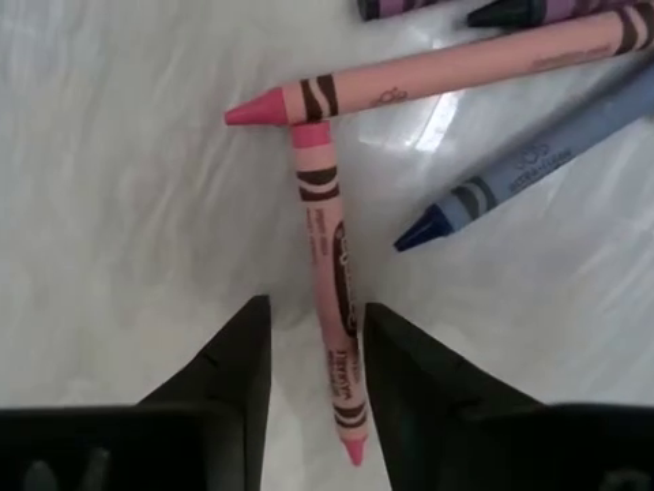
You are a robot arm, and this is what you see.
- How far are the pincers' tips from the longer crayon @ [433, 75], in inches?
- Around 2.4 inches
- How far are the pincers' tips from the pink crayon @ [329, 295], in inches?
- Around 0.5 inches
